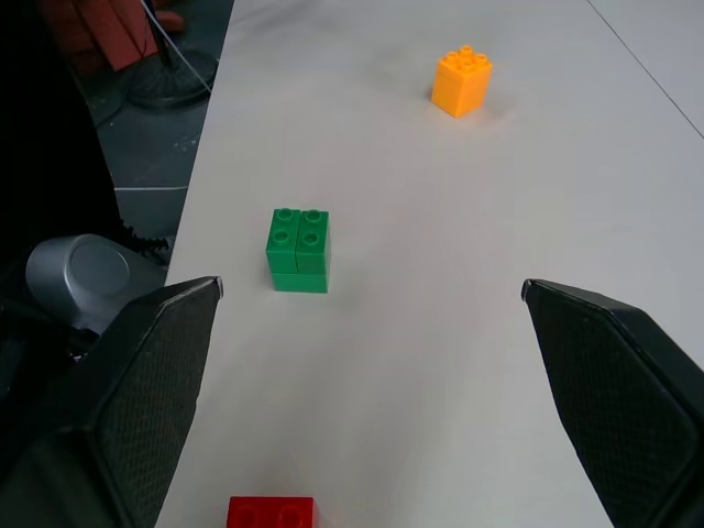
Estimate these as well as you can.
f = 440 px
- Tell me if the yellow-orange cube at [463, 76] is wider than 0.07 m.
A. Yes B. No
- B
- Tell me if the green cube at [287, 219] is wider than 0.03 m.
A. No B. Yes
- A
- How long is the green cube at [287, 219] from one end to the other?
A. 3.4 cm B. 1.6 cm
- A
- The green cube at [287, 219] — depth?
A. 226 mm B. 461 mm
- A
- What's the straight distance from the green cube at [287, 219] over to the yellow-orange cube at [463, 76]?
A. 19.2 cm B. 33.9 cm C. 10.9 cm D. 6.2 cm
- A
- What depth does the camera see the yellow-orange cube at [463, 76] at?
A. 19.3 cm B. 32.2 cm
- B
